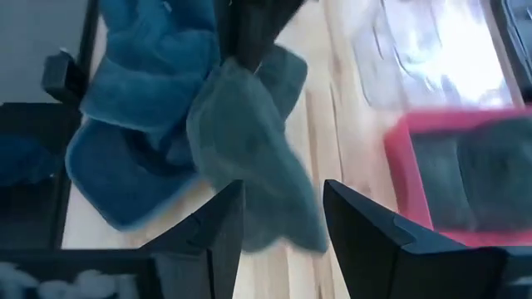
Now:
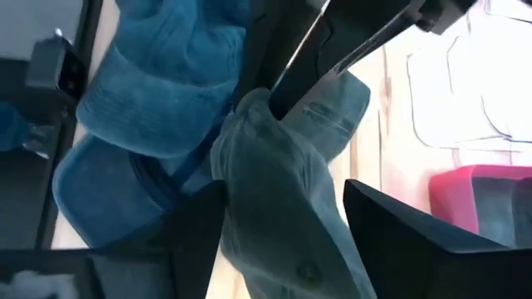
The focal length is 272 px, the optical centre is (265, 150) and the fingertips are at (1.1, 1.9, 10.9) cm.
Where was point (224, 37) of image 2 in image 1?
[188, 38]
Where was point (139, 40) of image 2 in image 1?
[121, 46]
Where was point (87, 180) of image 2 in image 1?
[91, 157]
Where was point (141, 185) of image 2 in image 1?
[133, 159]
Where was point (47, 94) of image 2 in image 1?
[58, 93]
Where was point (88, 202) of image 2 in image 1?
[93, 173]
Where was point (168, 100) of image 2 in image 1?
[148, 88]
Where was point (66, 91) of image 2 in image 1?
[72, 91]
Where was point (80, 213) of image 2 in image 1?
[87, 182]
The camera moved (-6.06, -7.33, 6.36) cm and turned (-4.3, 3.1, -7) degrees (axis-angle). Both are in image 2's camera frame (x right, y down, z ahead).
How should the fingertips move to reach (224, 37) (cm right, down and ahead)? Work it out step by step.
Match in image 1: (188, 38)
Lens distortion: small
Corrected for the turn = (188, 38) rotated by (4.3, -3.1, 7) degrees = (185, 1)
Disparity in x = 185 − 224 = -39 px
Pixels from centre = 185 − 265 = -80 px
Depth = (focal length × move right − pixels from centre × move ahead) / disparity = (272 × (-6.06) − (-80) × 6.36) / (-39) = (-1648.32 − (-508.8)) / (-39) = -1139.52 / (-39) = 29.2 cm
Right of the camera = (x − centre x) × depth / focal length = (224 − 265) × 29.2 / 272 = -4.4 cm
Down from the camera = (y − centre y) × depth / focal length = (37 − 150) × 29.2 / 272 = -12.1 cm
Offset = (right, down, depth) − fingertips = (-4.4, -12.1, 29.2) − (1.1, 1.9, 10.9) = (-5.5, -14.0, 18.3) cm
Is that point where the fingertips would close? no
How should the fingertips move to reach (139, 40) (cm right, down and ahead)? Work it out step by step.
Match in image 1: (121, 46)
Lens distortion: small
Corrected for the turn = (121, 46) rotated by (4.3, -3.1, 7) degrees = (112, -1)
Disparity in y = -1 − 40 = -41 px
Pixels from centre = -1 − 150 = -151 px
Depth = (focal length × move down − pixels from centre × move ahead) / disparity = (272 × (-7.33) − (-151) × 6.36) / (-41) = (-1993.76 − (-960.36)) / (-41) = -1033.4 / (-41) = 25.2 cm
Right of the camera ≈ -11.8 cm
Down from the camera ≈ -10.3 cm
Offset = (right, down, depth) − fingertips = (-11.8, -10.3, 25.2) − (1.1, 1.9, 10.9) = (-12.9, -12.2, 14.3) cm
Is that point where the fingertips would close? no
